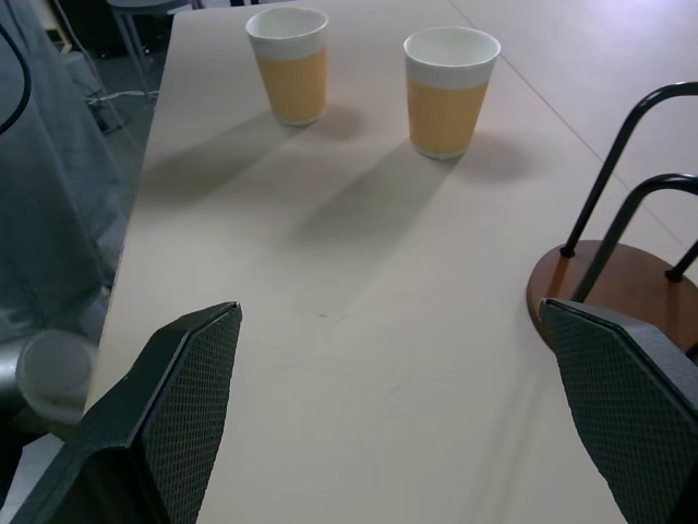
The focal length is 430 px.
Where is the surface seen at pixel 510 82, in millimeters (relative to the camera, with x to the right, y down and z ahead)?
(178, -191, 454)

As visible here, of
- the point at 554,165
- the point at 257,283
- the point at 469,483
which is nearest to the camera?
the point at 469,483

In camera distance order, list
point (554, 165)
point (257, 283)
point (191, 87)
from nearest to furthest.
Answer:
point (257, 283)
point (554, 165)
point (191, 87)

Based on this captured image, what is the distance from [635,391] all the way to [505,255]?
240 mm

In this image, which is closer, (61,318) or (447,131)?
(447,131)

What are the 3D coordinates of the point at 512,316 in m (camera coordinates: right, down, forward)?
(0.105, 0.034, 0.268)

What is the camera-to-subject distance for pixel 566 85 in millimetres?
447

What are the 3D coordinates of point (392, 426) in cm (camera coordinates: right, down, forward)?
(2.5, 8.6, 22.6)

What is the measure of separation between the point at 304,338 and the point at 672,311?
0.22 m

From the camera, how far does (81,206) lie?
2.707 ft

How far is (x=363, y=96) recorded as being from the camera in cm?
44.7

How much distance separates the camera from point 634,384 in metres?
0.07

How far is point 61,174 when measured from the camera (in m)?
0.69

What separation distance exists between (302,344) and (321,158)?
0.19m

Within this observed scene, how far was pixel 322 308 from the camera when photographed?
273 mm

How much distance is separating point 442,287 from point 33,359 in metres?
0.35

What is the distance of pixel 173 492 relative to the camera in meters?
0.06

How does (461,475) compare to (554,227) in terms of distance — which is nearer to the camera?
(461,475)

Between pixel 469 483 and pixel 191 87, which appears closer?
pixel 469 483

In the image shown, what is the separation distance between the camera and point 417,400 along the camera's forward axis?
234 millimetres

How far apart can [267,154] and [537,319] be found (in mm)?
260

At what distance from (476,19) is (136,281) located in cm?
54.1

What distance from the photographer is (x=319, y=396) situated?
23.5 centimetres
